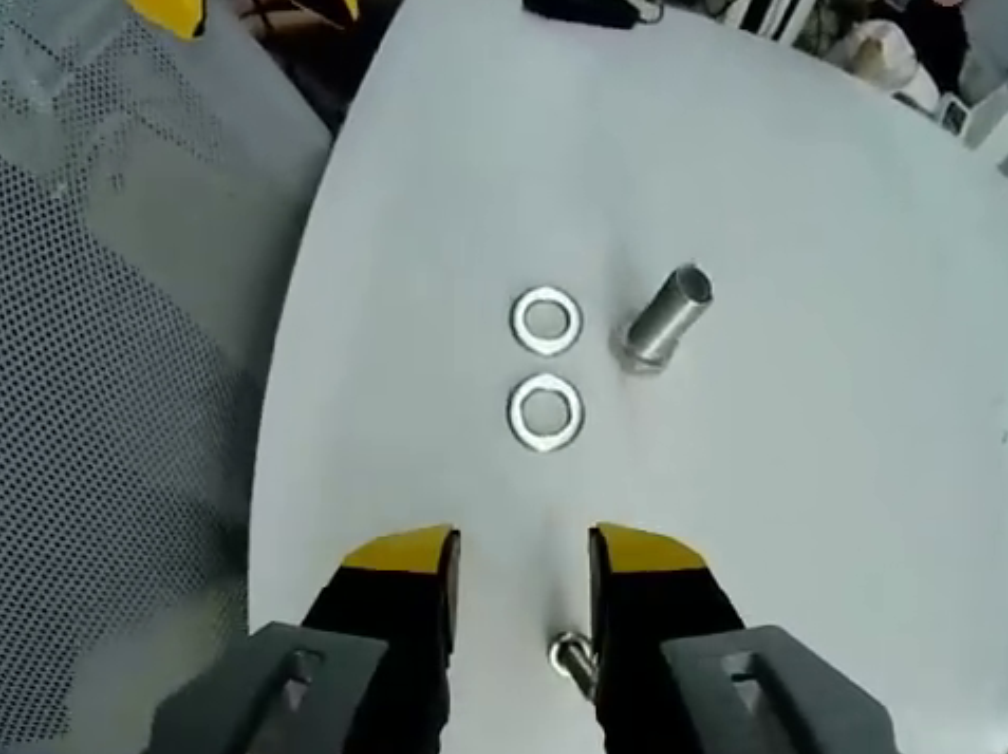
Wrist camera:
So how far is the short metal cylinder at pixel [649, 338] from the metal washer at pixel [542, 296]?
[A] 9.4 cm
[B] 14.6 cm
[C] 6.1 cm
C

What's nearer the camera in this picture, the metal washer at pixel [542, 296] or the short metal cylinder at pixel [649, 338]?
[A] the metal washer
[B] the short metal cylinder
B

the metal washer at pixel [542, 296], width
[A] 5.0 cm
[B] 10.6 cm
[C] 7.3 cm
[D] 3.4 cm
D

